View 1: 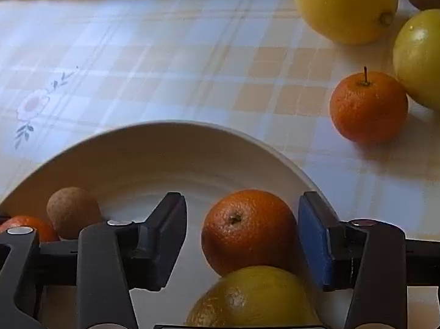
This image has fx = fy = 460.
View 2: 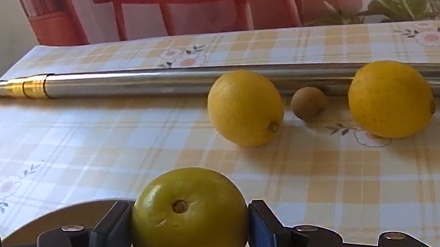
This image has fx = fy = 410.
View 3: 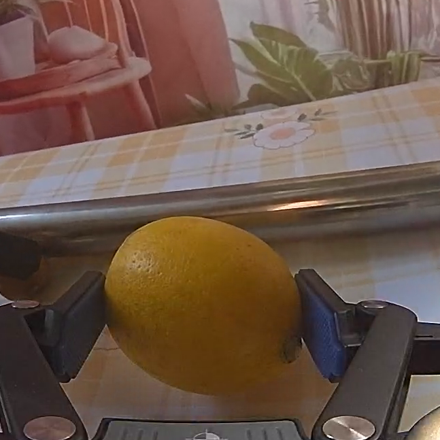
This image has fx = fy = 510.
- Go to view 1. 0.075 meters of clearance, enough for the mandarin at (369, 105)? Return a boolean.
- True
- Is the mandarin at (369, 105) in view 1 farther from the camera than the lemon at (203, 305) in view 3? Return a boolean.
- True
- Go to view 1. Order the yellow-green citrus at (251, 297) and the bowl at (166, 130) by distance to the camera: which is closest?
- The yellow-green citrus
